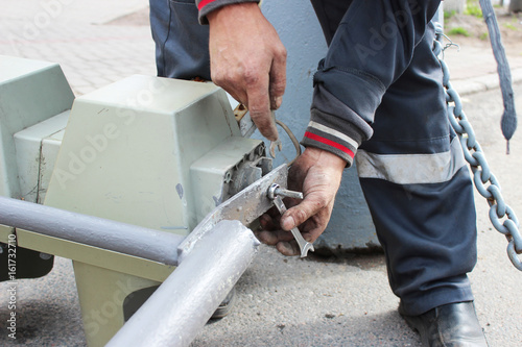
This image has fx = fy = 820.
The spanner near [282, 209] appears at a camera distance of 115.8 cm.
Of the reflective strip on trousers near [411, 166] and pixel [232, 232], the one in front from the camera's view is pixel [232, 232].
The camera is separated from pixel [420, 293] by 148.9 cm.
